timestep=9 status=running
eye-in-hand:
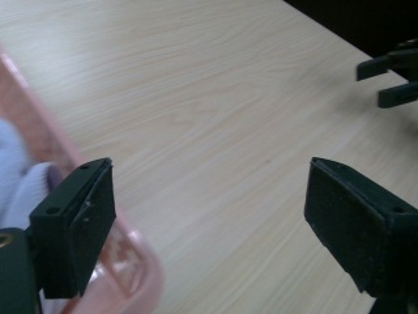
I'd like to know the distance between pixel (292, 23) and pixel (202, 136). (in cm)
39.2
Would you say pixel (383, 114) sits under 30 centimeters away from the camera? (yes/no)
no
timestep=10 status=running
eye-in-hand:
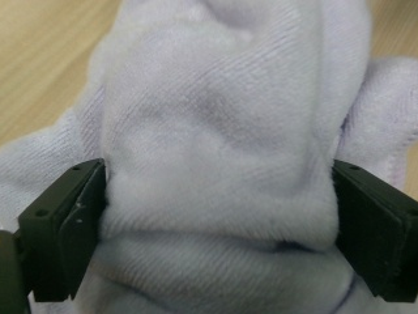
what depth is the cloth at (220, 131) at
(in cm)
8.4
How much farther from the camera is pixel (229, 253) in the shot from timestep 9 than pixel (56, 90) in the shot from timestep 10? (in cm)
9.5
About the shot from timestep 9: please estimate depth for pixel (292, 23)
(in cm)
57.3
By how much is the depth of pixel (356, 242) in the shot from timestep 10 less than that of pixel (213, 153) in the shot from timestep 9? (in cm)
22.4
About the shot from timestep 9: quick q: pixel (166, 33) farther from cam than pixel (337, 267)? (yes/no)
yes
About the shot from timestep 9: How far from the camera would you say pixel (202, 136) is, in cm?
31.6
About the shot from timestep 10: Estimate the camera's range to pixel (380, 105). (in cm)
11.2
